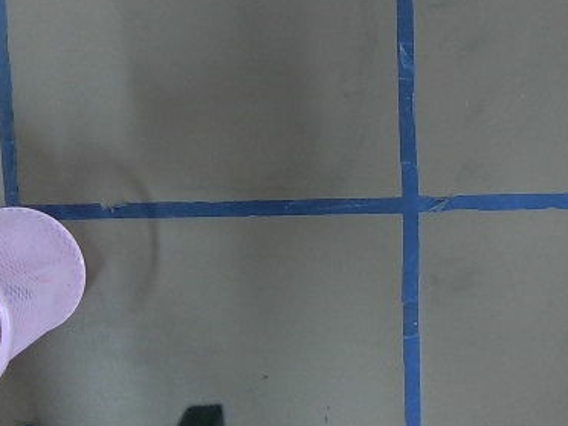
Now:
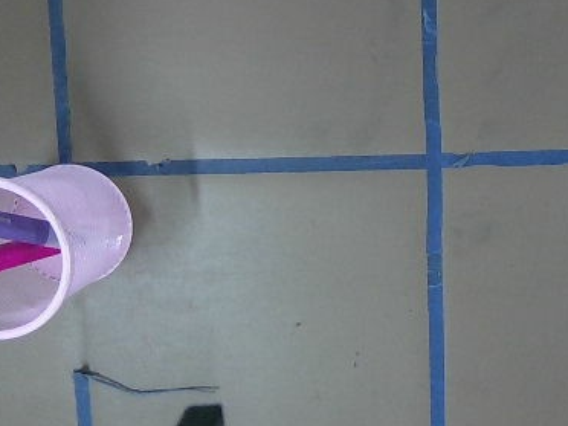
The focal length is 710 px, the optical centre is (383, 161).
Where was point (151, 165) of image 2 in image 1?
[106, 208]
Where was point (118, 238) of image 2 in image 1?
[69, 287]
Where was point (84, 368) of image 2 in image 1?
[35, 425]
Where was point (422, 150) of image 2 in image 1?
[397, 193]
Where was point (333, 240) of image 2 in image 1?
[302, 288]
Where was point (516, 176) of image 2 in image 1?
[498, 221]
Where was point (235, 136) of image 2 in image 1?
[197, 178]
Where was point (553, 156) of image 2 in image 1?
[537, 200]
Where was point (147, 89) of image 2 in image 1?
[100, 126]
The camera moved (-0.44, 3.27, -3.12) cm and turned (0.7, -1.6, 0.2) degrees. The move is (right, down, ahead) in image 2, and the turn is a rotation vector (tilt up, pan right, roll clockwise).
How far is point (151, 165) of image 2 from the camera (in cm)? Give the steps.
Same point in image 1: (106, 208)
Lens distortion: small
With the camera's turn undone = (106, 208) rotated by (-0.7, 1.6, -0.2) degrees = (129, 217)
Parallax in y = 217 - 165 = 52 px
Pixels from centre = 217 - 161 = 56 px
Depth = (focal length * move down - pixels from centre * move ahead) / parallax = (710 * 3.27 - 56 * (-3.12)) / 52 = (2321.7 - (-174.72)) / 52 = 2496.42 / 52 = 48.0 cm
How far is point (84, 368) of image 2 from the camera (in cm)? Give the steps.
Same point in image 1: (35, 425)
Lens distortion: small
With the camera's turn undone = (35, 425) rotated by (-0.7, 1.6, -0.2) degrees = (59, 433)
Parallax in y = 433 - 368 = 65 px
Pixels from centre = 433 - 161 = 272 px
Depth = (focal length * move down - pixels from centre * move ahead) / parallax = (710 * 3.27 - 272 * (-3.12)) / 65 = (2321.7 - (-848.64)) / 65 = 3170.34 / 65 = 48.8 cm
